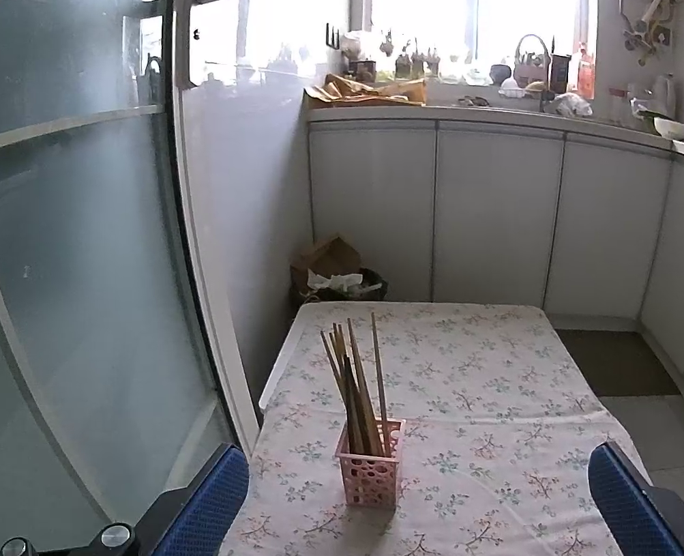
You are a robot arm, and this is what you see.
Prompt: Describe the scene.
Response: A table with a floral cloth stands in a kitchen, holding a small pink basket of chopsticks. Behind it are pale cabinets under a counter cluttered with items by a bright window. A frosted glass door is on the left, and blue gripper fingers show at the bottom edges.

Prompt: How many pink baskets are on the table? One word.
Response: One

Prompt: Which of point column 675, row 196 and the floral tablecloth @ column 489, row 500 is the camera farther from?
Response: point column 675, row 196

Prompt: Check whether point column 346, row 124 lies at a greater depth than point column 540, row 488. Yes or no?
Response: yes

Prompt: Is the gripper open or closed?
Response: It's open.

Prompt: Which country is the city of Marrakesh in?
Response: Morocco

